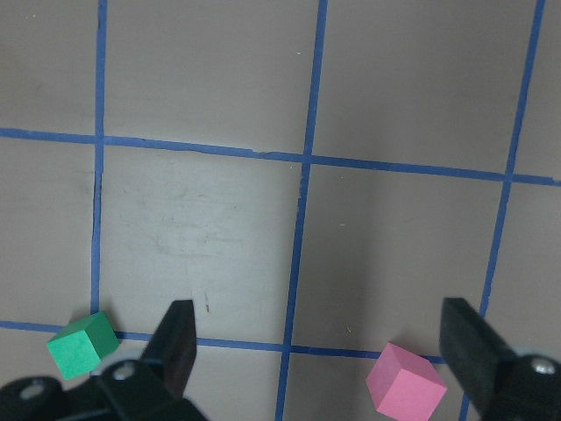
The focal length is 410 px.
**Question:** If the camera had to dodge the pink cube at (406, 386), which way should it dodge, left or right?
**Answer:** left

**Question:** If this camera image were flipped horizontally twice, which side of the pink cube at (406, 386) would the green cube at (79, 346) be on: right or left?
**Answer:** left

